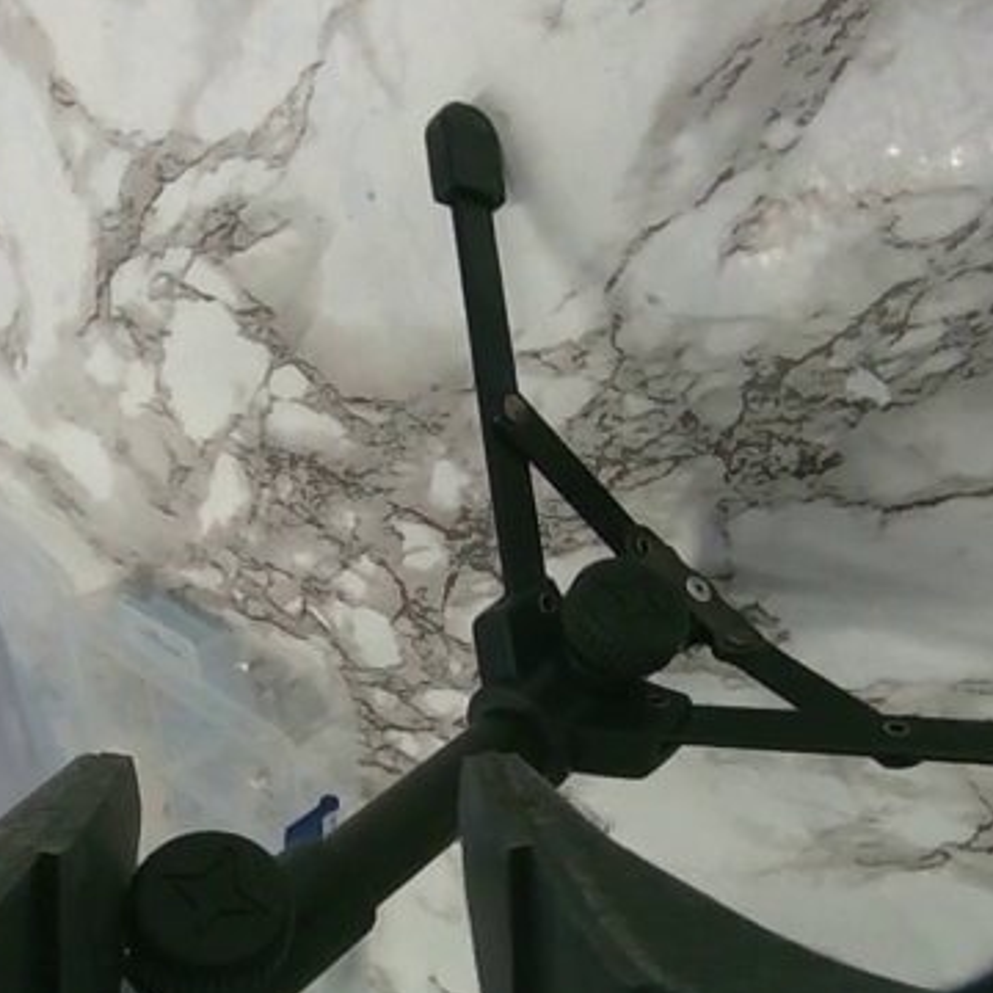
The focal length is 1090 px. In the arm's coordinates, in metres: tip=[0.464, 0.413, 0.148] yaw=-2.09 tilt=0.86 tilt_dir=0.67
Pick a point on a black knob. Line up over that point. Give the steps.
Black knob: pixel (208, 903)
Spot straight below the gripper: (302, 783)
Offset right in the image ≈ 0.006 m, after correcting for the viewing angle (in raw pixels, the point is left of the landing spot)
Offset up in the image ≈ -0.003 m
Image right, in the arm's axes = (cos(yaw), sin(yaw)) = (cos(-2.09), sin(-2.09)) = (-0.496, -0.868)
Image up, in the arm's axes = (-sin(yaw), cos(yaw)) = (0.868, -0.496)
Move = offset right * image right + offset up * image up = 0.006 * (-0.496, -0.868) + (-0.003) * (0.868, -0.496) = (-0.006, -0.004) m
Goal = tip + move = (0.464, 0.413) + (-0.006, -0.004) = (0.458, 0.409) m
Distance to move = sqrt((-0.006)^2 + (-0.004)^2) = 0.007 m
Lined up before the move (within 0.02 m)? 0.007 < 0.02, so yes
